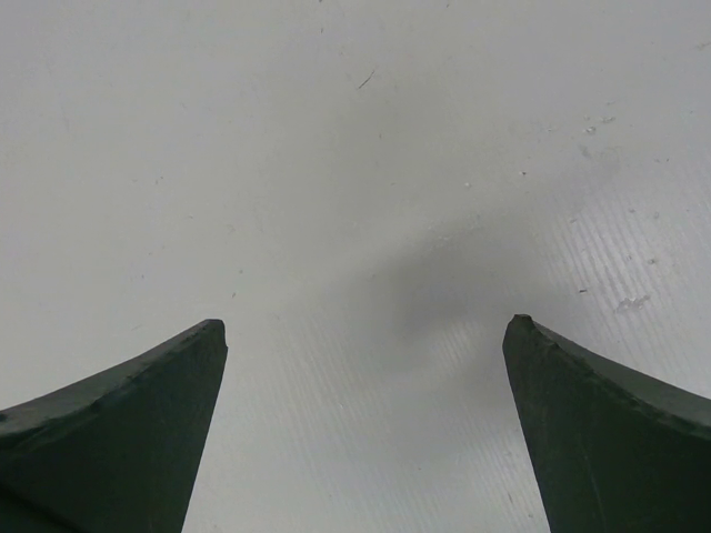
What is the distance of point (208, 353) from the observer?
136 millimetres

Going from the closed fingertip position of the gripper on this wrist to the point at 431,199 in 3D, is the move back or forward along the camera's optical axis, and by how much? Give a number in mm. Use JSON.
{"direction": "forward", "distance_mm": 129}

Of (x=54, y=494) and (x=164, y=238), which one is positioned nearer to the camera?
(x=54, y=494)

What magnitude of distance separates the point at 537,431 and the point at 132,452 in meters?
0.094

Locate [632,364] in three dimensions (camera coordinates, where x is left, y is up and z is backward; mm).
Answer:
(-143, -50, -243)

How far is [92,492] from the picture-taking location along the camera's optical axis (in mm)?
79

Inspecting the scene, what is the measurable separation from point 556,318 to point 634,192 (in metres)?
0.076

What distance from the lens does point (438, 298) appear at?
27.7 cm

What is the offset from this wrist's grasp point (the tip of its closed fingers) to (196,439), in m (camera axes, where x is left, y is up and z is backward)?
(0.043, -0.028, 0.024)

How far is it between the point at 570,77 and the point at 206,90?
0.232 meters

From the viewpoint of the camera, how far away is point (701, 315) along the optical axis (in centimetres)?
23.3

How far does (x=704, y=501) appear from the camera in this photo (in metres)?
0.061

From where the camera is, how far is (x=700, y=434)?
0.061 metres

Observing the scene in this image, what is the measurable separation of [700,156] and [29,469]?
0.939 feet

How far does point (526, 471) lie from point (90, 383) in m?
0.237

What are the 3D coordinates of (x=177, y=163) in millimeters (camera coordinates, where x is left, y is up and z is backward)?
(125, 73, -337)

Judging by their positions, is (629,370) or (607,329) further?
(607,329)

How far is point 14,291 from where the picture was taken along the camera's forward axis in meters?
0.384

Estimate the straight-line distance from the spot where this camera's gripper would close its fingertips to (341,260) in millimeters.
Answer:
149

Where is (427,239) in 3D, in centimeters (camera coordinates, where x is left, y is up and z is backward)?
(-4.1, 1.7, -27.9)

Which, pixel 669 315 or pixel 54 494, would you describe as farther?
pixel 669 315

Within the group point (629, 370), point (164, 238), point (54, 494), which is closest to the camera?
point (54, 494)

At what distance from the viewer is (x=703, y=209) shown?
233 mm

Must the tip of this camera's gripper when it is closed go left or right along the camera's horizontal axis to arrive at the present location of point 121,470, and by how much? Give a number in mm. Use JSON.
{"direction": "left", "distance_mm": 44}

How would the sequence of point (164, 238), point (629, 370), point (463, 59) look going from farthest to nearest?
point (164, 238), point (463, 59), point (629, 370)

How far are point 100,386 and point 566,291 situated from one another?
229mm

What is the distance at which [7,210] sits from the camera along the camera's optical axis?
1.277 feet
